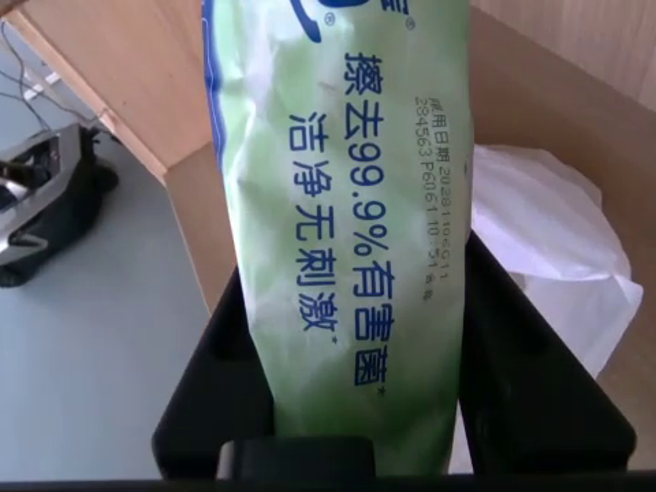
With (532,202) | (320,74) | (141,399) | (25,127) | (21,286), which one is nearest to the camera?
(320,74)

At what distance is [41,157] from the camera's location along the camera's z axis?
1758mm

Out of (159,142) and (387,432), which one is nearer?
(387,432)

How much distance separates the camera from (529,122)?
48.7 centimetres

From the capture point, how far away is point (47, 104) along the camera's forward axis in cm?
219.2

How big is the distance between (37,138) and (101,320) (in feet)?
2.991

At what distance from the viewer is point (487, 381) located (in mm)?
78

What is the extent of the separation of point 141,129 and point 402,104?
1.924ft

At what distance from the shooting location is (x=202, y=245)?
1.730 ft

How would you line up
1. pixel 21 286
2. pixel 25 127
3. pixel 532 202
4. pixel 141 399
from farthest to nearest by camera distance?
pixel 25 127, pixel 21 286, pixel 141 399, pixel 532 202

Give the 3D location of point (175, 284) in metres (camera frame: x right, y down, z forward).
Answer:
(-0.503, 0.128, 1.468)

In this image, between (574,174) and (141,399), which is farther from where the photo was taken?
(141,399)

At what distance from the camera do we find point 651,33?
0.391 metres

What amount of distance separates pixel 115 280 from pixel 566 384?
5.533ft

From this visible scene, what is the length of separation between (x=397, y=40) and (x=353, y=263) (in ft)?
0.117

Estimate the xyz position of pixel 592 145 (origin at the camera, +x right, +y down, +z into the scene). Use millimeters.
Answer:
(263, -100, 447)

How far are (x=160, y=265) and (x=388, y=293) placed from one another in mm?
1570

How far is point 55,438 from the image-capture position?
4.371ft

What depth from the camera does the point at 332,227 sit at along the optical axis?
0.233ft

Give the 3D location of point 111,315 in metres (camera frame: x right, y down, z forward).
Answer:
(-0.732, 0.233, 1.494)

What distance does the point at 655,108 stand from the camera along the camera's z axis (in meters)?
0.430

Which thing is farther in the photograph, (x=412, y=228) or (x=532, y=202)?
(x=532, y=202)
